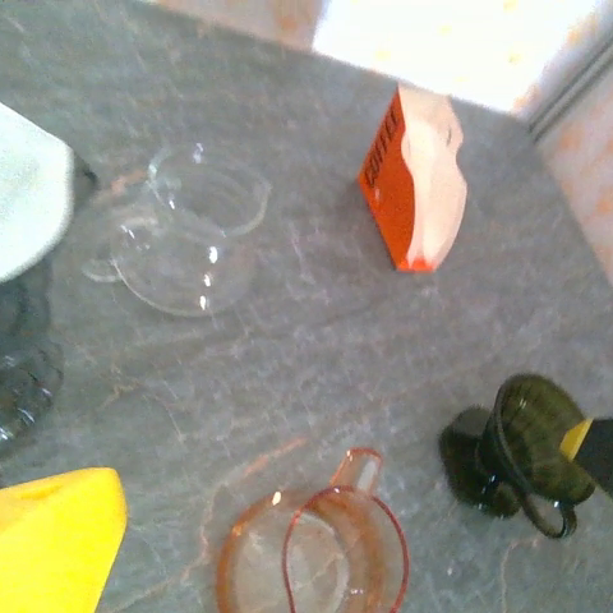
Which way do you shift the gripper sideways to widen the gap between it and the dark dripper at (x=524, y=447)? Answer: left
Using the filter at (x=7, y=192) as the anchor, say whether the dark dripper at (x=524, y=447) is right or left of it in the image. Answer: right
From where the camera sits, is the filter at (x=7, y=192) closer or farther than the dark dripper at (x=524, y=447)? Answer: closer
If someone slid the filter at (x=7, y=192) over to the dark dripper at (x=524, y=447), would it travel up or down in the frame? Answer: down
